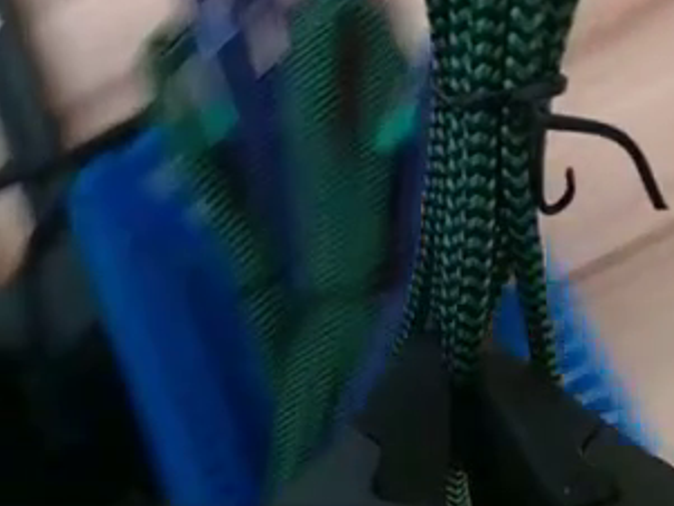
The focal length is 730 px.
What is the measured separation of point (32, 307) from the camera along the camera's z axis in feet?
0.766

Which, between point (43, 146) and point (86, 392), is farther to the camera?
point (43, 146)

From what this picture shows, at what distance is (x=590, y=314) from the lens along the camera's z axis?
9.41 inches

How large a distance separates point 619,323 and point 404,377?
0.171 meters

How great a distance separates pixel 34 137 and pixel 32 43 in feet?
0.184

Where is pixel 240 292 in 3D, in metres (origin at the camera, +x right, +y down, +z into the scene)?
(-0.029, 0.012, 0.222)

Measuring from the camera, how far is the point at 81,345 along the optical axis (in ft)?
0.786

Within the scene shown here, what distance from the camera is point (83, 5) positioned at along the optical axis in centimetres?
32.7

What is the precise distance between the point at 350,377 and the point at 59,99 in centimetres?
19.6

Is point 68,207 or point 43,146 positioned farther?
point 43,146

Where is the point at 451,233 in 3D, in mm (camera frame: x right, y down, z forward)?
(15, -2, 92)

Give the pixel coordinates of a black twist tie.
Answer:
[576,124]

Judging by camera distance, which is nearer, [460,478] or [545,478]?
[545,478]

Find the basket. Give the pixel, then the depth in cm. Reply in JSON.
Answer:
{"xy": [173, 363], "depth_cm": 23.2}

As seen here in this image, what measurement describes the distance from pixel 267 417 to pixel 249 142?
10.3 centimetres

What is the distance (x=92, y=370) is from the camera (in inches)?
9.46

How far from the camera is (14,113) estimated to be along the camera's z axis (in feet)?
1.003

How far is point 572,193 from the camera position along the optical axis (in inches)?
9.80

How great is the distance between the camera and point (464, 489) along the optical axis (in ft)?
0.308
